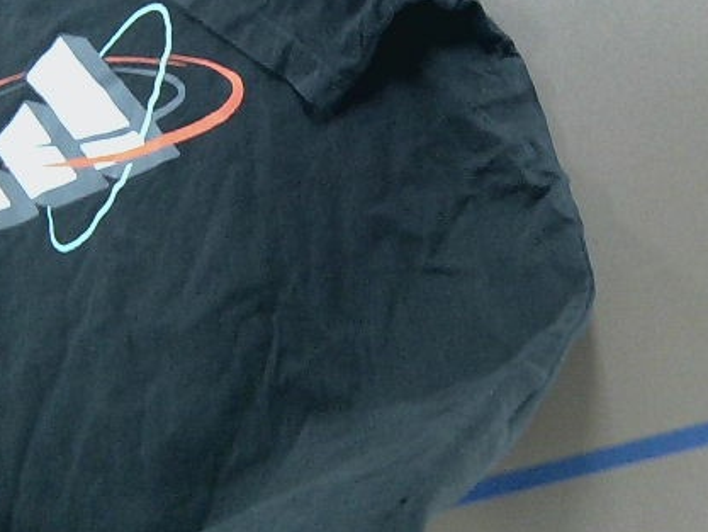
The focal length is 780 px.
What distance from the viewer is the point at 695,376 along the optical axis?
1.244 ft

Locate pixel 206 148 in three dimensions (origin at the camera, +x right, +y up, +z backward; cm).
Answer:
(-9.0, 7.1, -47.1)

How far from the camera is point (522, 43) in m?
0.42

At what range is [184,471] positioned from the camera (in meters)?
0.45

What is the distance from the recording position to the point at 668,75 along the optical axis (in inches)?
15.68

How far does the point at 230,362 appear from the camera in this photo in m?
0.45

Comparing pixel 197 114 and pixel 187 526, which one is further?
pixel 197 114

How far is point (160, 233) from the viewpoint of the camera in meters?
0.47

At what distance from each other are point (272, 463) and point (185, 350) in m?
0.08

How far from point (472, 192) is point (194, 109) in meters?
0.18

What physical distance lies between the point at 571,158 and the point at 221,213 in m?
0.20

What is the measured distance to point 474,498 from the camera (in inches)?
15.89

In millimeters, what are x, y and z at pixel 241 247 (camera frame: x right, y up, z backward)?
(-65, 11, -456)

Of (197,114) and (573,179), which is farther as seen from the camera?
(197,114)

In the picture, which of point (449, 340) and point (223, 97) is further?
point (223, 97)

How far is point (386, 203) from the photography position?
433mm

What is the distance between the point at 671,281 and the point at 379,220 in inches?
5.97

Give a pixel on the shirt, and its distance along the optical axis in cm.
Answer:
(136, 315), 47.1 cm
